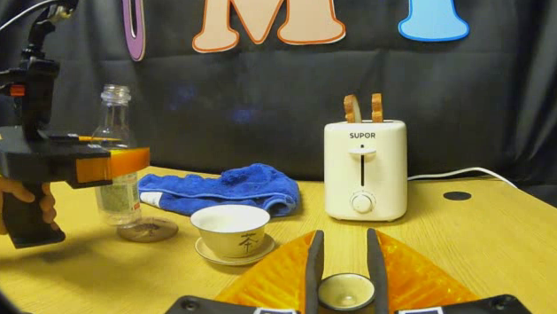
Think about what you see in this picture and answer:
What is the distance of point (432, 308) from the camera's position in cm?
6.7

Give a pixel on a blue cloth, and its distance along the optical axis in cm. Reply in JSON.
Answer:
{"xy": [229, 186], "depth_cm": 54.0}

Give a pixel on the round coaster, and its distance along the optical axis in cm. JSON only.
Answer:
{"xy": [149, 230], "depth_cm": 38.7}

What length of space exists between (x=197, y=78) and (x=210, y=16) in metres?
0.182

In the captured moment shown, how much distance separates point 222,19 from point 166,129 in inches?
15.00

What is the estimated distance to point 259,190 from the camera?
1.624 feet

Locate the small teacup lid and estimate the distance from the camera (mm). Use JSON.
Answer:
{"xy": [345, 292], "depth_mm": 115}

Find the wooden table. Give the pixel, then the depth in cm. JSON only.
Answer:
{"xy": [534, 255], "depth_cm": 20.9}

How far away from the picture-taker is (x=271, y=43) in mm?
606

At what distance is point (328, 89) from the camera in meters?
0.610

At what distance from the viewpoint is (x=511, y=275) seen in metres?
0.195

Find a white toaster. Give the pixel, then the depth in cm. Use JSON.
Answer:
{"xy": [364, 169], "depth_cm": 39.6}

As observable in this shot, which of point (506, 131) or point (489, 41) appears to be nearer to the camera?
point (489, 41)

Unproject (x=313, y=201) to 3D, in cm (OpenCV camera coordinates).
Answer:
(6.7, 10.2, 55.3)

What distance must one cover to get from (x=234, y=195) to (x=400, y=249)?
400mm

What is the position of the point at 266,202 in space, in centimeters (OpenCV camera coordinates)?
(-2.3, 8.6, 46.4)

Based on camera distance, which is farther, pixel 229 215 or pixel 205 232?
pixel 229 215

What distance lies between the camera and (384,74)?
1.837 ft

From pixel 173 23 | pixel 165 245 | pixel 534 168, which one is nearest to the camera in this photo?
pixel 165 245

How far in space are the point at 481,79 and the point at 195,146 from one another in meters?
0.755

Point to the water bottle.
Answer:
[115, 137]

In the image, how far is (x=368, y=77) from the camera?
575mm

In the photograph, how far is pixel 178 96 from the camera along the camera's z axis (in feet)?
2.374
